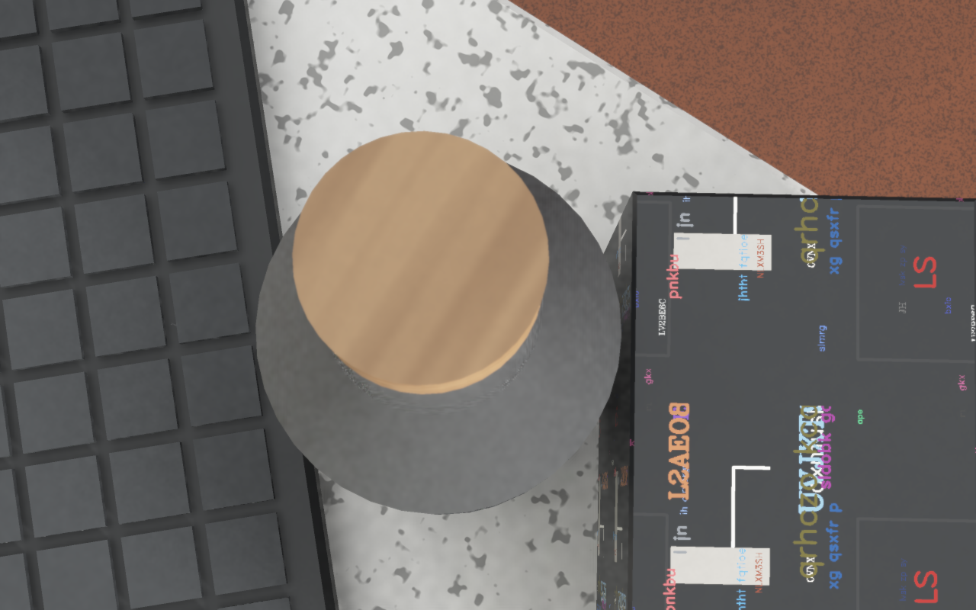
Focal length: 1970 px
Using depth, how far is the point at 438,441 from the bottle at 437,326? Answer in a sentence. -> The distance of the point at 438,441 from the bottle at 437,326 is about 0.06 metres.
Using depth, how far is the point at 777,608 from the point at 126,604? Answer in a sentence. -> The distance of the point at 777,608 from the point at 126,604 is about 0.16 metres.
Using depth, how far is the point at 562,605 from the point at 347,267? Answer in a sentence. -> The distance of the point at 562,605 from the point at 347,267 is about 0.24 metres.
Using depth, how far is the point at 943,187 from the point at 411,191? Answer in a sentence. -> The distance of the point at 943,187 from the point at 411,191 is about 1.01 metres.
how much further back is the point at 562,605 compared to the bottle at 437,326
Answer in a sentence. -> The extra depth of the point at 562,605 over the bottle at 437,326 is 0.23 metres.
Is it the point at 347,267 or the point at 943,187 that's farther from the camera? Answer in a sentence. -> Between the point at 943,187 and the point at 347,267, the one that lies farther from the camera is the point at 943,187.
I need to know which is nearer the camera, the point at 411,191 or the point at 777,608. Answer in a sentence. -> Comparing the point at 411,191 and the point at 777,608, the smaller distance from the camera belongs to the point at 411,191.
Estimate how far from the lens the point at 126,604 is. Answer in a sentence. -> By my estimate, the point at 126,604 is 0.44 metres from the camera.
